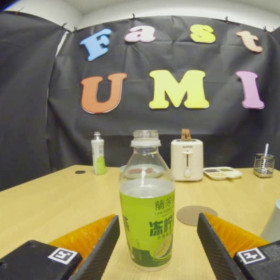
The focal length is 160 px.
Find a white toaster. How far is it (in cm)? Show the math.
Position in the image: (186, 159)
Opposite edges: (170, 160), (202, 159)
Apparent size = √((202 - 170)² + (160 - 159)²) = 32 px
Real size ≈ 11.6 cm
Depth = focal length × real size / apparent size = 160 × 11.6 / 32 = 58.0 cm
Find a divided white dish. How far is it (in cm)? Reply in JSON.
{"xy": [223, 172], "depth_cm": 60.7}
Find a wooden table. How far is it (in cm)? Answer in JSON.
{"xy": [53, 205], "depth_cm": 33.8}
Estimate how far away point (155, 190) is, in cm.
13.6
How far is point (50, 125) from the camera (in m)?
0.834
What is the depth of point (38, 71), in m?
0.651
